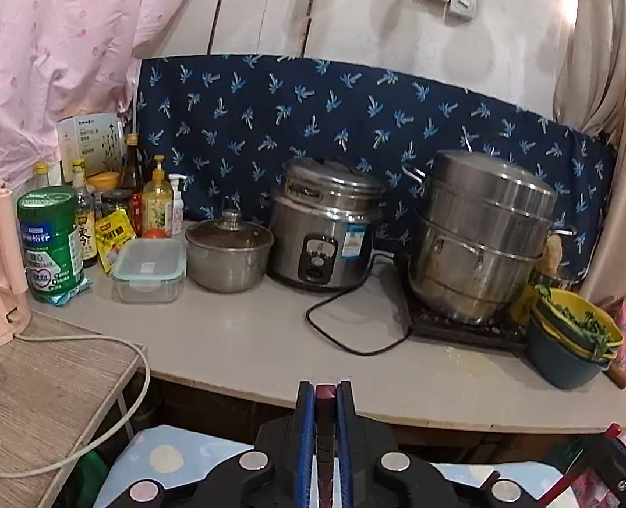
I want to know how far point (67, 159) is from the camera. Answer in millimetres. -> 734 millimetres
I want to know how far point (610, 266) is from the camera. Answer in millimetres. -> 802 millimetres
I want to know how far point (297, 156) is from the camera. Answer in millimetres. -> 956 millimetres
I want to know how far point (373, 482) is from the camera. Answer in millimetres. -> 68 millimetres
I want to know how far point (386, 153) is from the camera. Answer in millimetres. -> 920 millimetres
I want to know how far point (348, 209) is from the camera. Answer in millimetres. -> 719 millimetres
